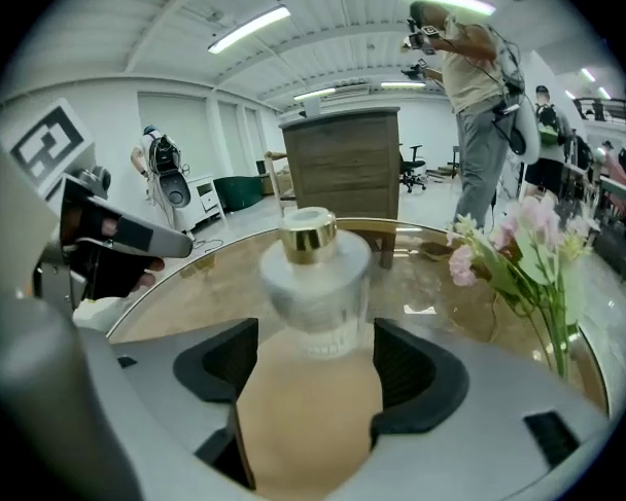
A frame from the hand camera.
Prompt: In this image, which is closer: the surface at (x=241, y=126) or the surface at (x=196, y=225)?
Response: The surface at (x=196, y=225).

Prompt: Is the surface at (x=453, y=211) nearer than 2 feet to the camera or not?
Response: No.

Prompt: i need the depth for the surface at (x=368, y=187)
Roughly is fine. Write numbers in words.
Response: Two feet.

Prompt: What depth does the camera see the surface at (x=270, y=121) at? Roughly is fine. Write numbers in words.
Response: Thirteen feet.

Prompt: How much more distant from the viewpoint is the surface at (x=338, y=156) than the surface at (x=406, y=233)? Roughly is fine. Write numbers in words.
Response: One foot.

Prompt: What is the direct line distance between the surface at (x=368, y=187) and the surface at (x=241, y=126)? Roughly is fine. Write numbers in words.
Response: Fourteen feet.

